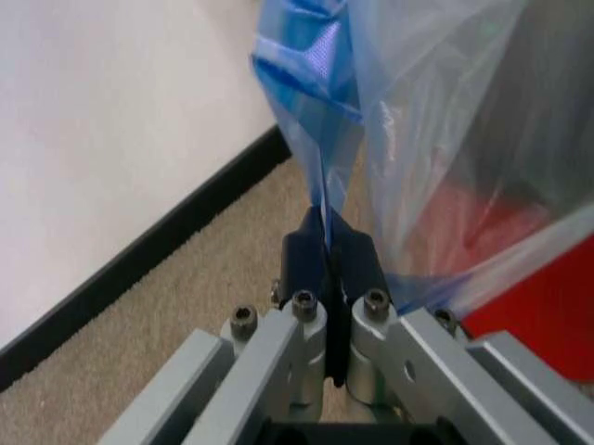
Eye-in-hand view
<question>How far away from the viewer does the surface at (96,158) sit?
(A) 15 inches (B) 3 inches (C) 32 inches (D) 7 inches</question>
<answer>(A) 15 inches</answer>
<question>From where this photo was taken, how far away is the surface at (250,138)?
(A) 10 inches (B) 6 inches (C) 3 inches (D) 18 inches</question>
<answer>(D) 18 inches</answer>
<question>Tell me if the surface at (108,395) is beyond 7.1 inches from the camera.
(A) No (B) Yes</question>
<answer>(B) Yes</answer>
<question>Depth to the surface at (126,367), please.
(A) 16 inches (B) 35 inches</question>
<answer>(A) 16 inches</answer>
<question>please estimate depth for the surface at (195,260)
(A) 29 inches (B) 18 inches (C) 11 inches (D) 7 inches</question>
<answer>(B) 18 inches</answer>
